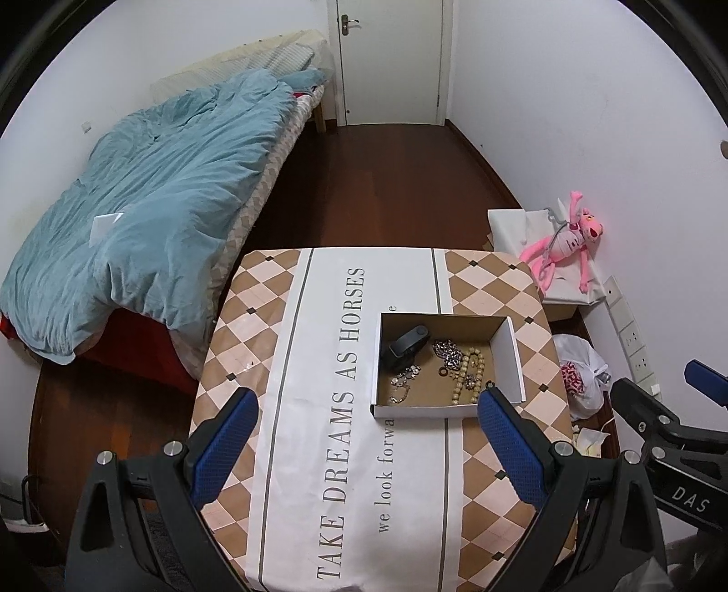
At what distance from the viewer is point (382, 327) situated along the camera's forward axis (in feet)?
1.23

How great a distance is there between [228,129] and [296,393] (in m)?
0.83

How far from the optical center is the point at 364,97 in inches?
70.77

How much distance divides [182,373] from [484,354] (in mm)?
592

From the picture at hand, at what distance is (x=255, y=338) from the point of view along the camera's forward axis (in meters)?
0.41

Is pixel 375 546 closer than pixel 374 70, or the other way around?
pixel 375 546

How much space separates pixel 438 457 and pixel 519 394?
127 mm

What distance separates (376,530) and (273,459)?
0.16 meters

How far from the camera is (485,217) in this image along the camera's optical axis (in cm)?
126.8

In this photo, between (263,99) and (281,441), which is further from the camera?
(263,99)

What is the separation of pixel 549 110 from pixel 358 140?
1425 mm

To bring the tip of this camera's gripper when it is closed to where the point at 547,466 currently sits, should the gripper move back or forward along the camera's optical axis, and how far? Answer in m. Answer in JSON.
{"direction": "back", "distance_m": 0.071}

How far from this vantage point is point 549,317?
2.623 feet

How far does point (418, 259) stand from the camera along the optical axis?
0.49 m

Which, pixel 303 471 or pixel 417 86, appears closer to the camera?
pixel 303 471

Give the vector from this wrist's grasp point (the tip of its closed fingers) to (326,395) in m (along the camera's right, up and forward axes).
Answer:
(-0.051, -0.082, 0.231)

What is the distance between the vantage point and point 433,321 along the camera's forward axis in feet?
1.17

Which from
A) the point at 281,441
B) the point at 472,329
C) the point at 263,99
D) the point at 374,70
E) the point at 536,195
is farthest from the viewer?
the point at 374,70

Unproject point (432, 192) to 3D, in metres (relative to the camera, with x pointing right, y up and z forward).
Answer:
(0.367, 0.629, 1.387)

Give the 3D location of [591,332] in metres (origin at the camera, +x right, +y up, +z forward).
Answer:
(0.809, -0.083, 0.752)

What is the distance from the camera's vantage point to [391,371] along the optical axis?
0.37m

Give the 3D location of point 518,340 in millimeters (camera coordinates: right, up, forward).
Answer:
(244, -50, 392)

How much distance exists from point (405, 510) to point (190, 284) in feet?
1.51

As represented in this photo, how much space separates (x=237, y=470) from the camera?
0.979 ft

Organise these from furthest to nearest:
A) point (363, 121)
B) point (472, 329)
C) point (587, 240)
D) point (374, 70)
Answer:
point (363, 121), point (374, 70), point (587, 240), point (472, 329)

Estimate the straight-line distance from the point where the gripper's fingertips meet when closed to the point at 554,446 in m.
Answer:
0.09

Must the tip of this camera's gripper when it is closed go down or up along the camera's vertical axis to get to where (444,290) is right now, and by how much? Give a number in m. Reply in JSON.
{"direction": "up", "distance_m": 0.065}
